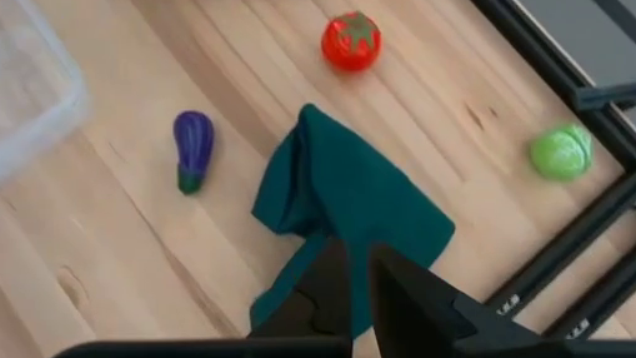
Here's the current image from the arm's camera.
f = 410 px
Operator: I want to know how far the red tomato at (351, 40) is from the camera. Answer in cm.
Robot: 36.0 cm
Operator: Pixel (166, 205) to the red tomato at (351, 40), how far, in cm?
Robot: 22.3 cm
Operator: What distance is pixel (437, 73) from the camera at, in cm?
Robot: 41.2 cm
Operator: Which one is more distant from the lens: pixel (494, 71) or the dark green cloth at (346, 214)?
Robot: Pixel (494, 71)
Operator: What distance is the purple eggplant at (193, 144) from the camera at, in cm?
Robot: 35.3 cm
